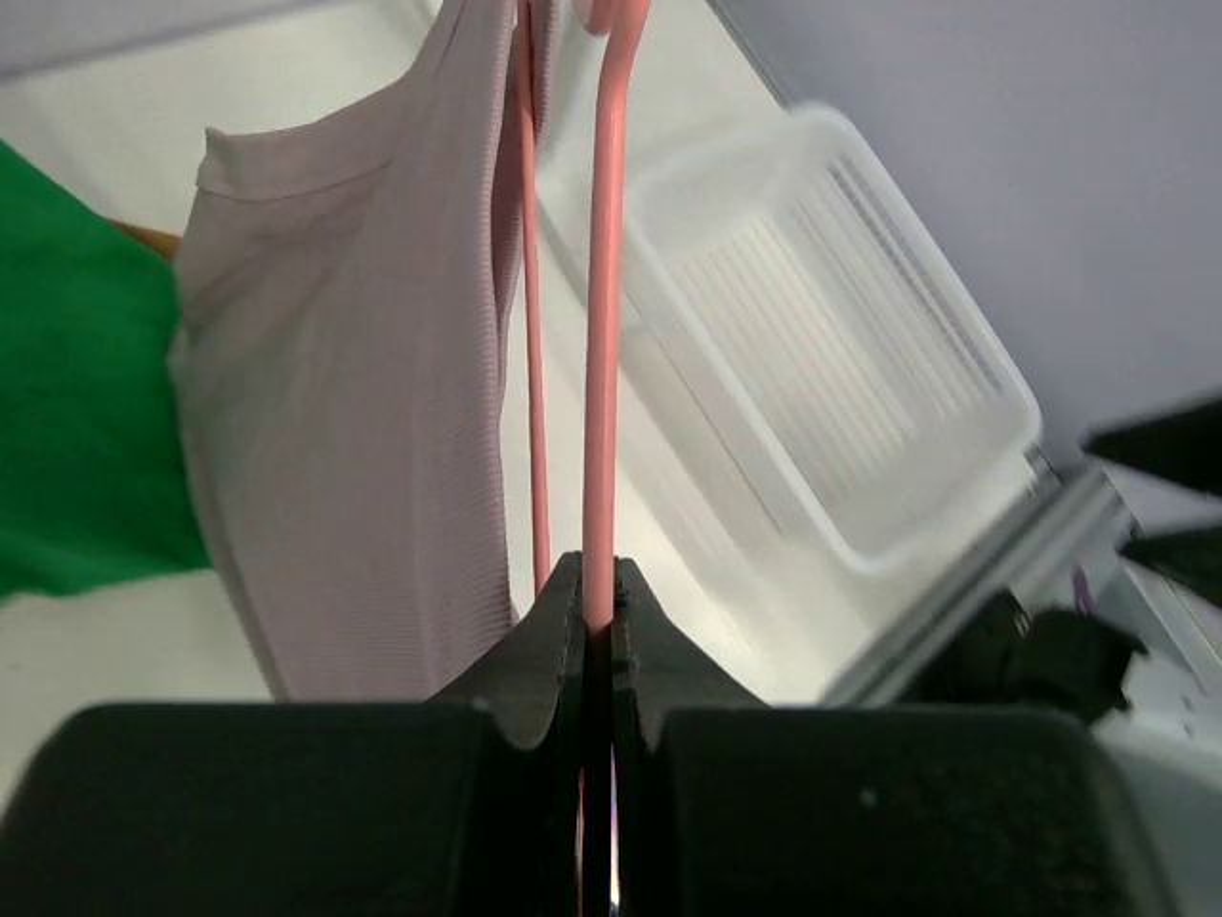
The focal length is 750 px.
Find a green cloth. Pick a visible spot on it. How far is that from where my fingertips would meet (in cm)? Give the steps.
Where the fingertips would meet: at (604, 562), depth ≈ 14.9 cm
Green cloth: at (96, 501), depth ≈ 38.1 cm
Ahead = object depth - fingertip depth = 38.1 - 14.9 = 23.2 cm
Right of the fingertips ≈ -26.6 cm
Down from the fingertips ≈ -0.1 cm
Total distance = sqrt(ahead^2 + right^2 + down^2) = sqrt(23.2^2 + (-26.6)^2 + (-0.1)^2) = 35.3 cm
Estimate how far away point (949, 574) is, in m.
0.689
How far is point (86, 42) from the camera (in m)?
0.523
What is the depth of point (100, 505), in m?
0.383
